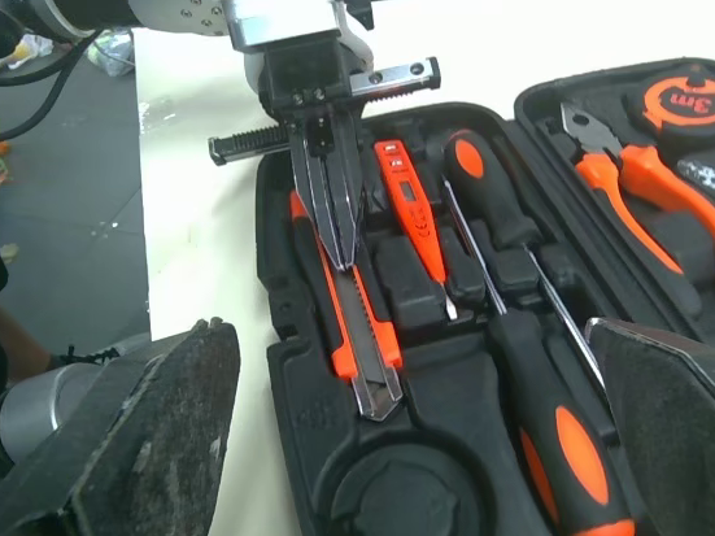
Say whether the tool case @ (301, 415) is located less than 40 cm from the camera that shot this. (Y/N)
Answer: Y.
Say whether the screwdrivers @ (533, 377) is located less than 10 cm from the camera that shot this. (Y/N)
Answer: N.
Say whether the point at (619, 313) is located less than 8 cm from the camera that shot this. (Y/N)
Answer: N.
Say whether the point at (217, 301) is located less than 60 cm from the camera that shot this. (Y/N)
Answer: Y.
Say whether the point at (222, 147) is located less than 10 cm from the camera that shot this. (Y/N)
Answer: N.
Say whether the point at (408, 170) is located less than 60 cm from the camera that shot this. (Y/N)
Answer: Y.
